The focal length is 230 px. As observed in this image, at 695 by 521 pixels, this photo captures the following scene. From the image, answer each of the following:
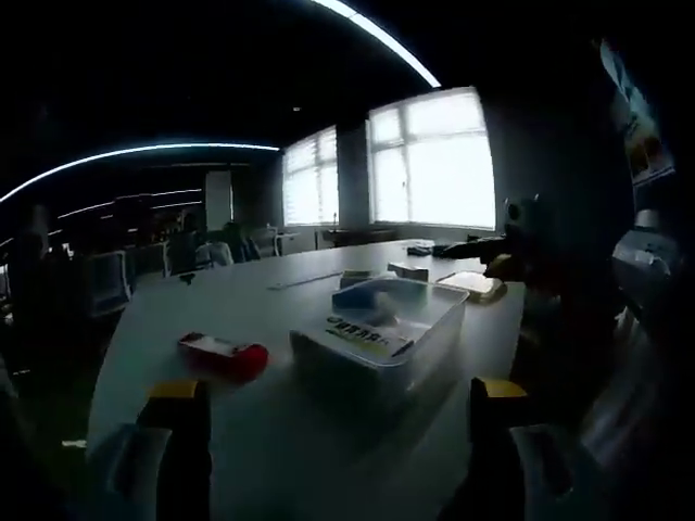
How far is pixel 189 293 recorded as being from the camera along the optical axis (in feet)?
1.955

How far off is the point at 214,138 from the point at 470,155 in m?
4.371

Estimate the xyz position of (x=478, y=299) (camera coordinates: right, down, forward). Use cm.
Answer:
(31.6, 5.4, 48.2)

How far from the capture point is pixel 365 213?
333.4 cm

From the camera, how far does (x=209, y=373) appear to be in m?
0.243

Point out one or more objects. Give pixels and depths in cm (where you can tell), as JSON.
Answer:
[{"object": "red box", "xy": [222, 355], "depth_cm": 24.9}, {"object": "white medicine box", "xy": [358, 331], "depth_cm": 23.9}, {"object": "clear plastic bin", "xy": [418, 326]}]

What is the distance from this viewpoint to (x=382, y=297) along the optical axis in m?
0.441

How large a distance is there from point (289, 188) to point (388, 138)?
2798 mm

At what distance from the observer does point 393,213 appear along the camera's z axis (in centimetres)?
303.3

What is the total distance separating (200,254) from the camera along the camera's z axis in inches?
50.02

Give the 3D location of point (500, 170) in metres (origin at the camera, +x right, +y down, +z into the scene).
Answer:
(1.615, -1.102, 1.817)

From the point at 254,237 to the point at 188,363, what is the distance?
359.5 cm

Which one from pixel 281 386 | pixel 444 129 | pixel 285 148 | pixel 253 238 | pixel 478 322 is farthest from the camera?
pixel 285 148

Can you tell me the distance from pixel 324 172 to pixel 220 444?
170.03 inches

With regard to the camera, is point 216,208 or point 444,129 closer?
point 444,129

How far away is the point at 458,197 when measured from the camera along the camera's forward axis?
7.515 ft

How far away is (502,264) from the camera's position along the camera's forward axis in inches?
9.44

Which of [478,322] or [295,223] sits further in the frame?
[295,223]
